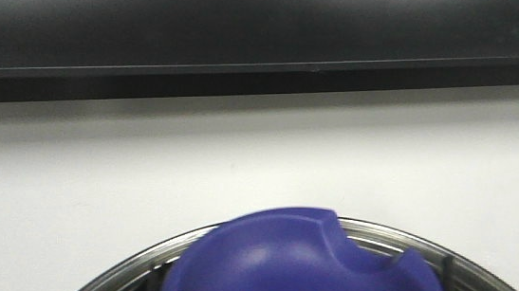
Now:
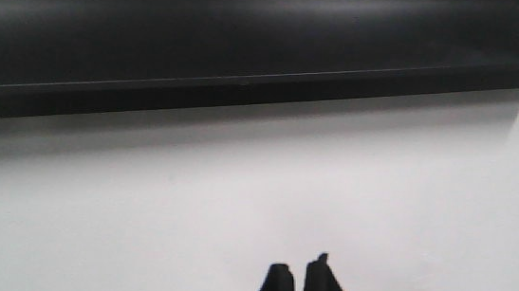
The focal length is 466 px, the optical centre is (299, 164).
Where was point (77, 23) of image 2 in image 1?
[149, 6]
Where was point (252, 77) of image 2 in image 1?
[322, 64]
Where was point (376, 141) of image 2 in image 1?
[443, 136]
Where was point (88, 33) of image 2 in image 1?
[160, 17]
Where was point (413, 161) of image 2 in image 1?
[481, 158]
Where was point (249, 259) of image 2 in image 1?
hidden
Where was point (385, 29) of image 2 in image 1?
[463, 16]
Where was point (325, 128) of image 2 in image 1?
[390, 120]
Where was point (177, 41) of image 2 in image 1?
[247, 26]
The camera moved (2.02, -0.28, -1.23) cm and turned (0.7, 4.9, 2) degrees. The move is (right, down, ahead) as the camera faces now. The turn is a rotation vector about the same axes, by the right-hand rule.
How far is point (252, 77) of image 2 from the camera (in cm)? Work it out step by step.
Same point in image 1: (322, 64)
Lens distortion: small
With the camera's turn undone = (322, 64) rotated by (-0.7, -4.9, -2) degrees = (279, 70)
Shift in x = 279 - 252 = 27 px
Pixels from centre = 279 - 299 = -20 px
Depth = (focal length * move right - pixels from centre * move ahead) / shift = (466 * 2.02 - (-20) * (-1.23)) / 27 = (941.32 - 24.6) / 27 = 916.72 / 27 = 34.0 cm
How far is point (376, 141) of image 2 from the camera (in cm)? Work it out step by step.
Same point in image 1: (443, 136)
Lens distortion: small
With the camera's turn undone = (443, 136) rotated by (-0.7, -4.9, -2) degrees = (399, 138)
Shift in x = 399 - 376 = 23 px
Pixels from centre = 399 - 299 = 100 px
Depth = (focal length * move right - pixels from centre * move ahead) / shift = (466 * 2.02 - 100 * (-1.23)) / 23 = (941.32 - (-123)) / 23 = 1064.32 / 23 = 46.3 cm
